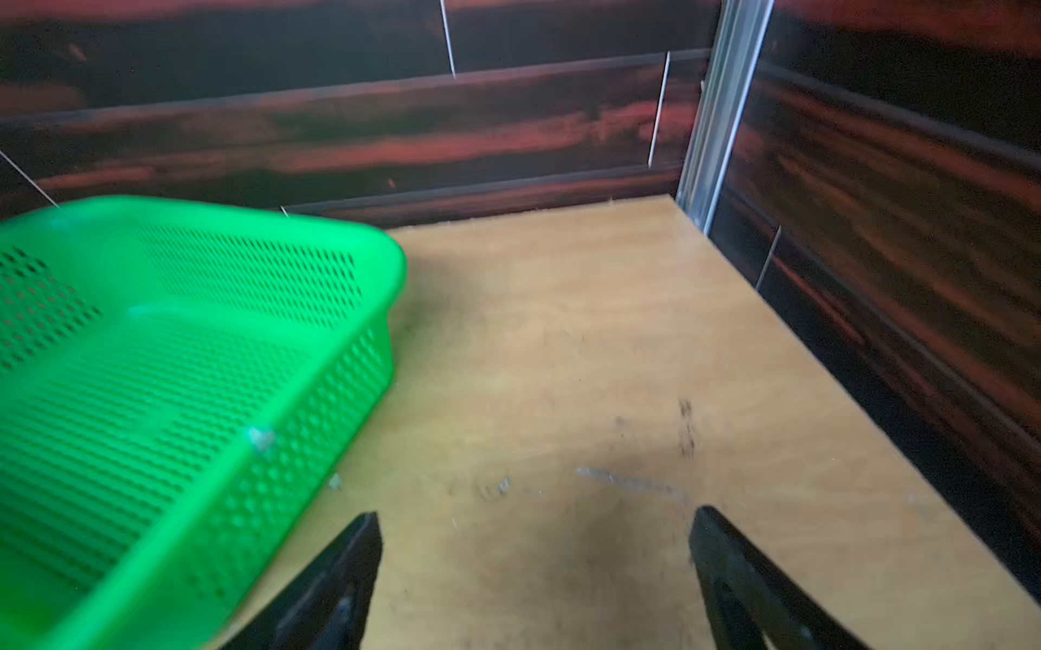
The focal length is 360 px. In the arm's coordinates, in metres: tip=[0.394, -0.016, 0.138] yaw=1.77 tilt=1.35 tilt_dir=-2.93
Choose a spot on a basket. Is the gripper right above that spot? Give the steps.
Basket: pixel (197, 369)
Where the gripper would land: (544, 647)
Gap right in the image ≈ -0.282 m
Gap up in the image ≈ 0.167 m
Image right, in the arm's axes = (cos(yaw), sin(yaw)) = (cos(1.77), sin(1.77)) = (-0.198, 0.980)
Image up, in the arm's axes = (-sin(yaw), cos(yaw)) = (-0.980, -0.198)
Move = gap right × image right + gap up × image up = -0.282 × (-0.198, 0.980) + 0.167 × (-0.980, -0.198) = (-0.108, -0.309) m
Target = tip + move = (0.394, -0.016) + (-0.108, -0.309) = (0.286, -0.325) m
Distance to move = √((-0.108)² + (-0.309)²) = 0.327 m
Lined up (within 0.02 m)? 0.327 ≥ 0.02, so no
